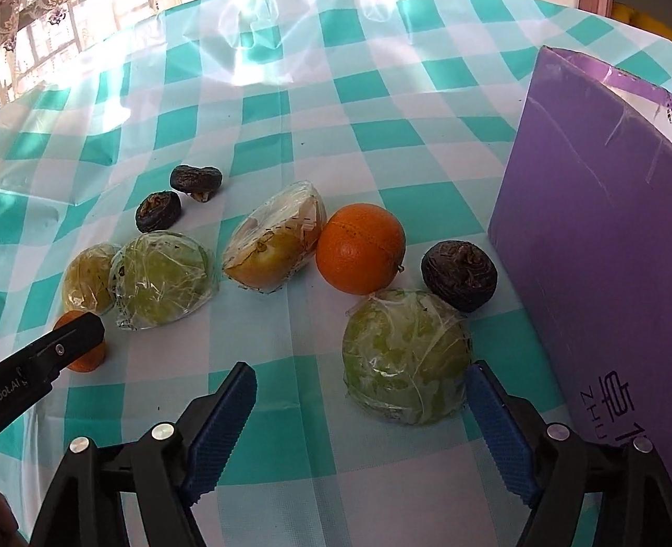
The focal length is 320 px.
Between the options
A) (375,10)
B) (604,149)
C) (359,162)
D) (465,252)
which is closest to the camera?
(604,149)

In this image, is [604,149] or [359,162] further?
[359,162]

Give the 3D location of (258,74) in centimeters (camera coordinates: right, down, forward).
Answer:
(-10.6, -26.0, 35.6)

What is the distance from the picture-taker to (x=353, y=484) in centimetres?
11.0

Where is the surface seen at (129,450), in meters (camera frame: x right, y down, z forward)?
(-0.056, 0.045, 0.062)

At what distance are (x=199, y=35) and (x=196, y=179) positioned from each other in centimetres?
28.5

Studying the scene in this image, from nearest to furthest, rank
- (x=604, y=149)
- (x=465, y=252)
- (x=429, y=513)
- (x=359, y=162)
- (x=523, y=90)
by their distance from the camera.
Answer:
(x=604, y=149) → (x=429, y=513) → (x=465, y=252) → (x=359, y=162) → (x=523, y=90)

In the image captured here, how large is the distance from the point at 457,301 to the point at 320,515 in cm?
11.4

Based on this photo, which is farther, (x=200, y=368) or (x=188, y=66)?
(x=188, y=66)

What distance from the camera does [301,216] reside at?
0.463ft

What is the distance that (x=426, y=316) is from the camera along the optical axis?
0.384ft

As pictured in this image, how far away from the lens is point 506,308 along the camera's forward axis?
0.496 ft

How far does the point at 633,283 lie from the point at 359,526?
131 millimetres

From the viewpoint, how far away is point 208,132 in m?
0.324

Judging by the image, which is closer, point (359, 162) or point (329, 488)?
point (329, 488)

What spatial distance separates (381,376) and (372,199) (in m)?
0.135

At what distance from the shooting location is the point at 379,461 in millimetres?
115

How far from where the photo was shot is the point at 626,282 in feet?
0.225

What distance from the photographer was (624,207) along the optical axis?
6.5 centimetres

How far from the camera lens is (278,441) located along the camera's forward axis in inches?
4.87

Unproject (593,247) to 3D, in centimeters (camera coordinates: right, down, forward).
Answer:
(8.9, -1.0, 8.5)

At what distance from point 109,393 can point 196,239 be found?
0.390 feet

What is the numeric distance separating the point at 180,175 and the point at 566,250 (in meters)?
0.247
